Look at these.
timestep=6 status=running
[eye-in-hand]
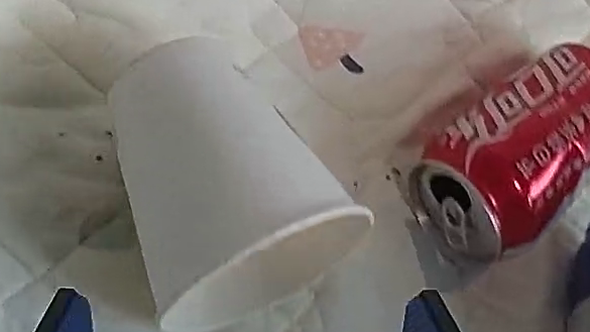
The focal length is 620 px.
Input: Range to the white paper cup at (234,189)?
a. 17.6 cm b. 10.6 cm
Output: a
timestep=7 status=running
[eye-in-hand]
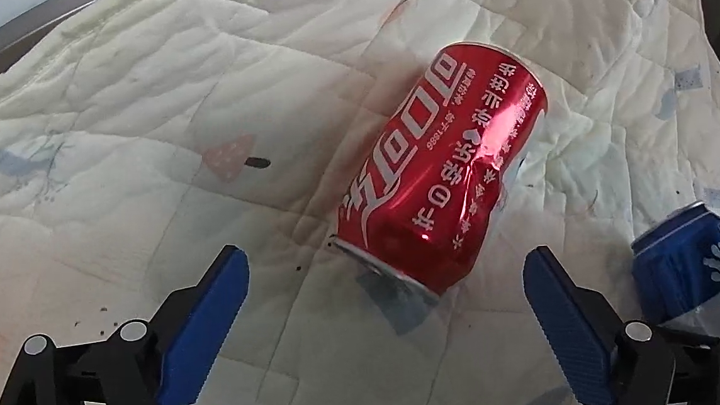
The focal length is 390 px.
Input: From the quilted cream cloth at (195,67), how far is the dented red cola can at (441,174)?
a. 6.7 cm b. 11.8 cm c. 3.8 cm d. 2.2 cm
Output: b
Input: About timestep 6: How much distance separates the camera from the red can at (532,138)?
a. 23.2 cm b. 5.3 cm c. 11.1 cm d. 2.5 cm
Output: a
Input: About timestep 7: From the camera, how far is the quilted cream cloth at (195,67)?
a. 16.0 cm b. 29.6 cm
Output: a
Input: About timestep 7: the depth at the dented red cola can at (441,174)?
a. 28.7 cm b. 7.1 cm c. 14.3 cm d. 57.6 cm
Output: c
